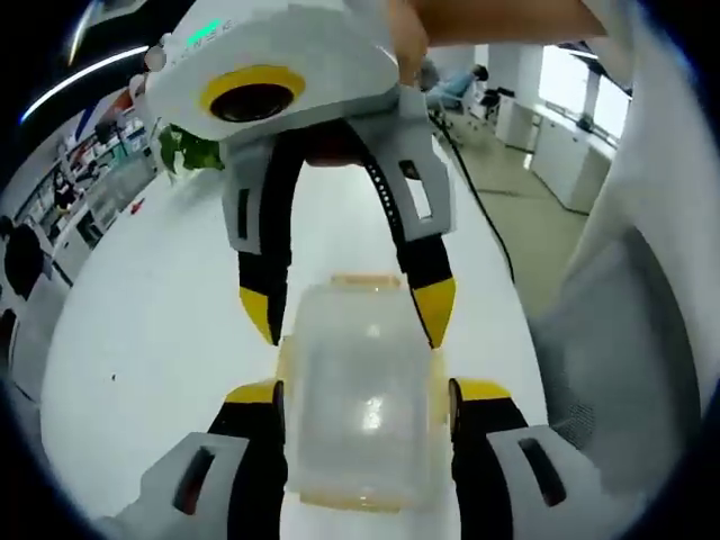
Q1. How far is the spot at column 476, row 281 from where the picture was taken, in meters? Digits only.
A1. 0.284

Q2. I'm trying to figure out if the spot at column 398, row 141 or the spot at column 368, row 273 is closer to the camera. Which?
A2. spot at column 398, row 141

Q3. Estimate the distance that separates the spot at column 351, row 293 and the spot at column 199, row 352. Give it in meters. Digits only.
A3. 0.208

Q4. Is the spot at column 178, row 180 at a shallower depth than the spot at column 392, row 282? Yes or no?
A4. No

